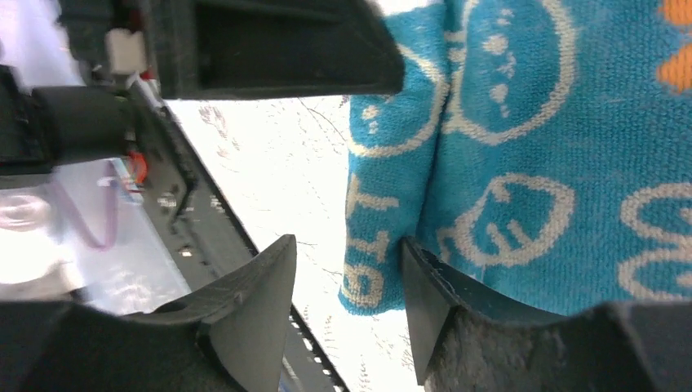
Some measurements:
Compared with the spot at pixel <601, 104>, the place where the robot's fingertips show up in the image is lower.
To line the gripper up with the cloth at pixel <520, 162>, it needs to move 0.06 metres to the right.
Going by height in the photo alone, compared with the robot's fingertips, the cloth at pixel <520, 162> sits higher.
